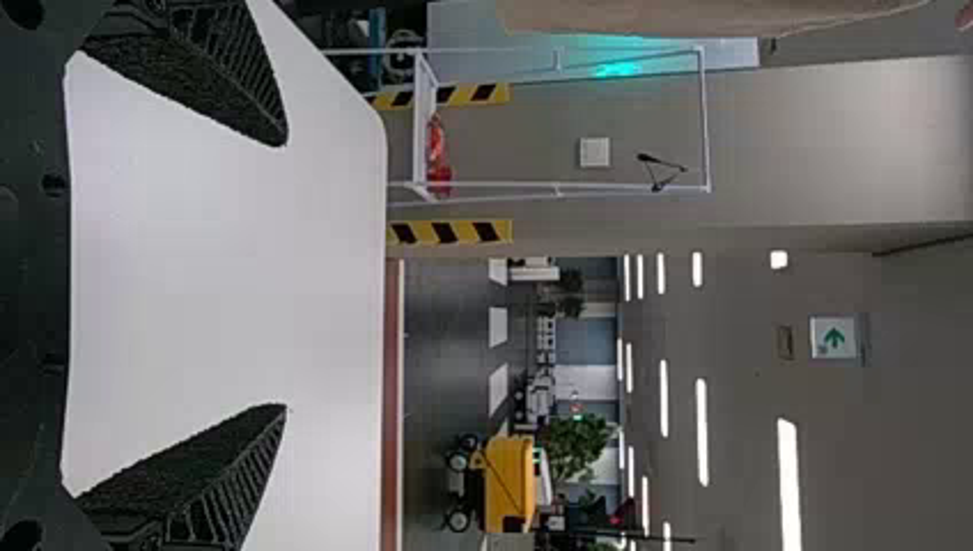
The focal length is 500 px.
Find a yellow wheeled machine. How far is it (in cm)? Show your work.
Location: (494, 464)
Edge pixels: (464, 484), (535, 484)
Span in the image = 535 - 464 = 71 px
Real span: about 64.0 cm
Depth = focal length * real span / span in the image = 500 * 64.0 / 71 = 450.7 cm
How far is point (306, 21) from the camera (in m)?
2.19
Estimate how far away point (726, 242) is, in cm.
240.5
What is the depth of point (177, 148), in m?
0.30
